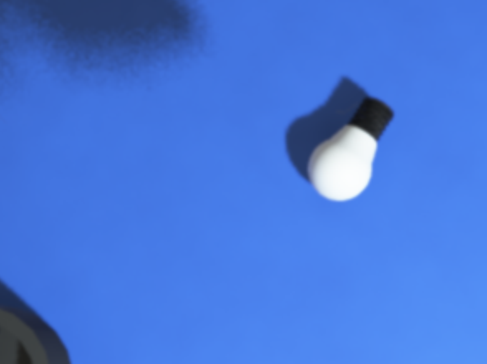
Who's farther from the camera here, the bulb at pixel (x=350, y=152) or pixel (x=67, y=144)?

pixel (x=67, y=144)

How far does the camera sit from pixel (x=255, y=285)?

24.6 cm

the depth at pixel (x=147, y=126)?

26.6 cm

Given 10 cm, is pixel (x=316, y=105) nearer the camera than that? Yes or no?

no

Give the depth of pixel (x=298, y=123) relative to the camera.

26.0 cm

